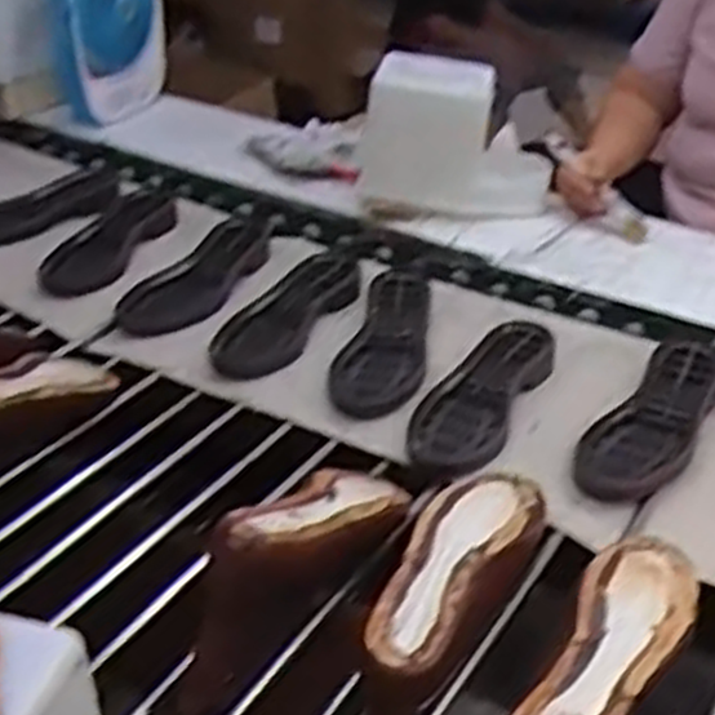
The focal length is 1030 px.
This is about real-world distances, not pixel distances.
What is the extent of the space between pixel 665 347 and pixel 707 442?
0.143m

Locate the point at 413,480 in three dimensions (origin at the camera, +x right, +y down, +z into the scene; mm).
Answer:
(53, 117, 976)

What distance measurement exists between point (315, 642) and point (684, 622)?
27.6cm

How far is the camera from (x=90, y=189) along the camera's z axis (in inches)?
60.48

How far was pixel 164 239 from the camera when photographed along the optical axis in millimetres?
1406

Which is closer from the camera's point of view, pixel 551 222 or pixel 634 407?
pixel 634 407

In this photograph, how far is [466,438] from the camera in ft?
3.323

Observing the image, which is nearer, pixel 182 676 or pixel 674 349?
pixel 182 676

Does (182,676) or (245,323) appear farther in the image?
(245,323)

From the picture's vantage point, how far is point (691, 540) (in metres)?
0.892

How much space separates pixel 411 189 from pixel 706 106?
0.457 meters

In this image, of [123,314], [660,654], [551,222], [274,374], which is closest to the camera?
[660,654]

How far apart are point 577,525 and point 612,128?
2.659 feet

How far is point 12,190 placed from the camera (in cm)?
152.4

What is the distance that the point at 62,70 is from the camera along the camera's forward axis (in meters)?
1.831

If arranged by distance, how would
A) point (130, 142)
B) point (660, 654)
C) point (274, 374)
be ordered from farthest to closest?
point (130, 142)
point (274, 374)
point (660, 654)

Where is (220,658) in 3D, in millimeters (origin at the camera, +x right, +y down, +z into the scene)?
(-103, 226, 767)

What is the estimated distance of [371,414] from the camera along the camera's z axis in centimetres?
107.2

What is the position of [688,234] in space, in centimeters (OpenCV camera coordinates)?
(43.7, -16.2, 136.3)

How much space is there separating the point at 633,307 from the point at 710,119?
437mm

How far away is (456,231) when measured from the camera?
1.388 meters

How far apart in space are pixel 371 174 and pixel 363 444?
52.2 cm

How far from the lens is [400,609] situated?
0.733 meters
